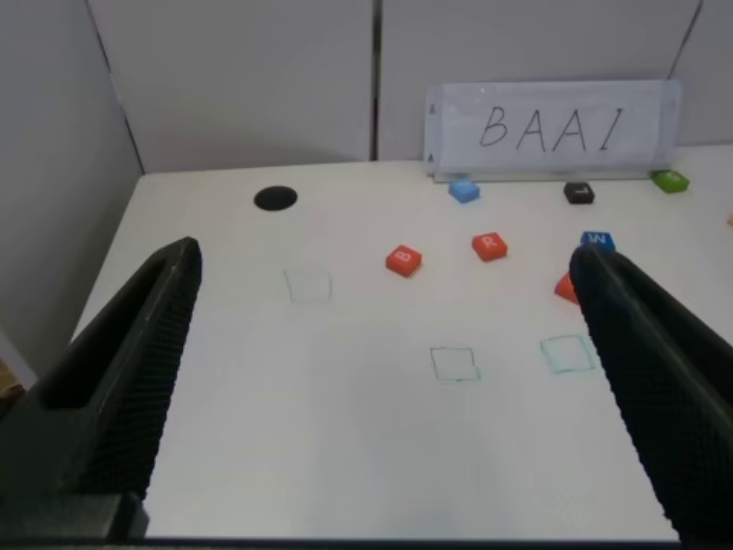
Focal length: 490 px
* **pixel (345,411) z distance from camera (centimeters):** 43
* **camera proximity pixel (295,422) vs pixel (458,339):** pixel (295,422)
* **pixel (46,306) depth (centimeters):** 59
